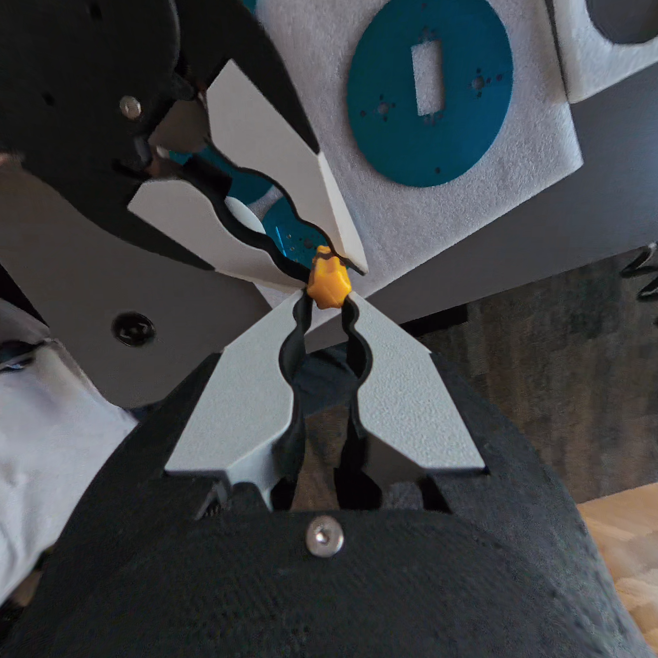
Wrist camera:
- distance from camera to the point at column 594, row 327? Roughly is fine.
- The camera is 116 centimeters from the point at column 594, row 327.
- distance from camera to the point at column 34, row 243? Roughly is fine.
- The camera is 24 centimeters from the point at column 34, row 243.
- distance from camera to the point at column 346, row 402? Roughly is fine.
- The camera is 123 centimeters from the point at column 346, row 402.
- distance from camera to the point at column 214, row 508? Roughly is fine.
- The camera is 6 centimeters from the point at column 214, row 508.
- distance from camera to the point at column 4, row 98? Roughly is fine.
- The camera is 9 centimeters from the point at column 4, row 98.
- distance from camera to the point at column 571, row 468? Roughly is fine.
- The camera is 150 centimeters from the point at column 571, row 468.
